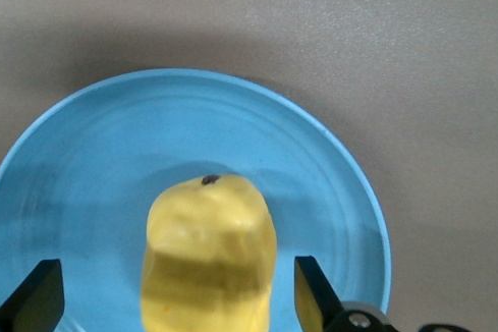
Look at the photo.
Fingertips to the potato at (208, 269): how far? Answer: 1.6 cm
